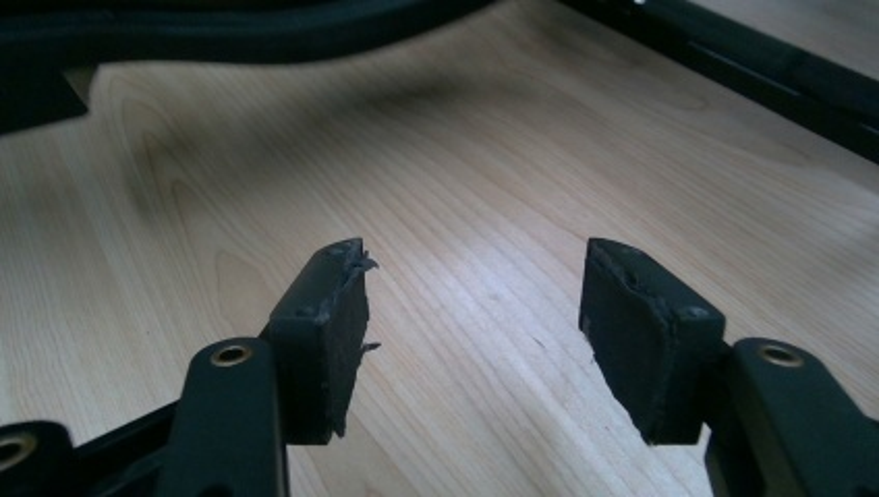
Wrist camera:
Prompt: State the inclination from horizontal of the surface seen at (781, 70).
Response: ~2 degrees

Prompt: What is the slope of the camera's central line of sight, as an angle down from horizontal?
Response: ~60 degrees

